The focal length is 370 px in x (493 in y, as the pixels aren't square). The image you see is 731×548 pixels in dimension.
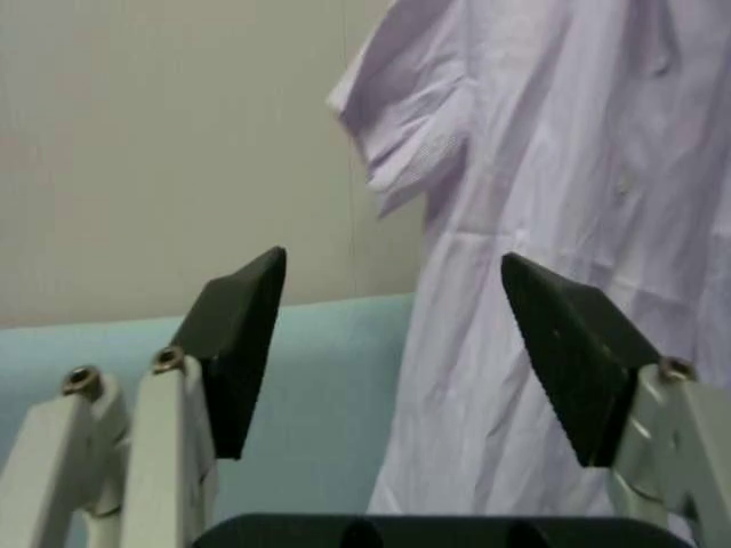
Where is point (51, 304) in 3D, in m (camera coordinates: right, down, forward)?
(-0.496, 0.032, 0.588)

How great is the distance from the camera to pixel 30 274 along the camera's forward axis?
22.58 inches

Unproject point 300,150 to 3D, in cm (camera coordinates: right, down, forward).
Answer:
(-9.5, -14.8, 57.5)

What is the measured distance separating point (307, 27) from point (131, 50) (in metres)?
0.251

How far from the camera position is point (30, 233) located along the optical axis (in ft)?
1.841

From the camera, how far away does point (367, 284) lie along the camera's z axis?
631mm

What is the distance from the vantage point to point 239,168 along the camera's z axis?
0.573 meters

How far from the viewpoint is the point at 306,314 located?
55.2 cm

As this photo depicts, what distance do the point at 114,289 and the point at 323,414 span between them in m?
0.371

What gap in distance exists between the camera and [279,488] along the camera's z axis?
547 mm

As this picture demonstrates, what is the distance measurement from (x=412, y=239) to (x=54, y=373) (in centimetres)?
57.2

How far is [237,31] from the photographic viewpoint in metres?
0.530

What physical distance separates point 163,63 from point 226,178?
0.146 meters

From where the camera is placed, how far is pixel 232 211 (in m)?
0.585

